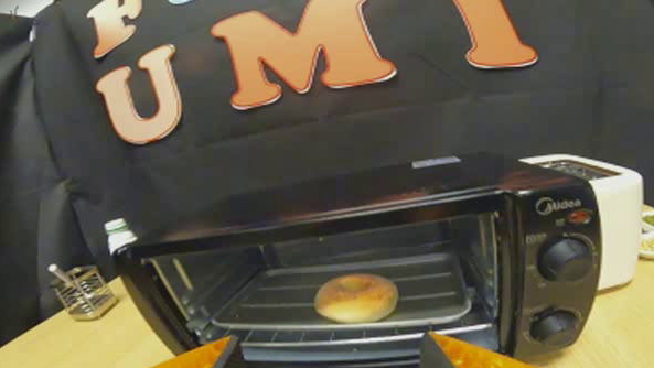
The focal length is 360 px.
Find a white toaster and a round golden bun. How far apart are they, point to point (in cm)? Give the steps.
White toaster: pixel (613, 216), depth: about 25.7 cm
Round golden bun: pixel (354, 296), depth: about 29.5 cm
Gap across the image: about 26.2 cm
Depth gap = 29.5 - 25.7 = 3.8 cm
Total distance = sqrt(gap across the image^2 + depth gap^2) = sqrt(26.2^2 + 3.8^2) = 26.5 cm
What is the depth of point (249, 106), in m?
0.758
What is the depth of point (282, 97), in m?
0.738
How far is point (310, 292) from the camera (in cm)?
35.2
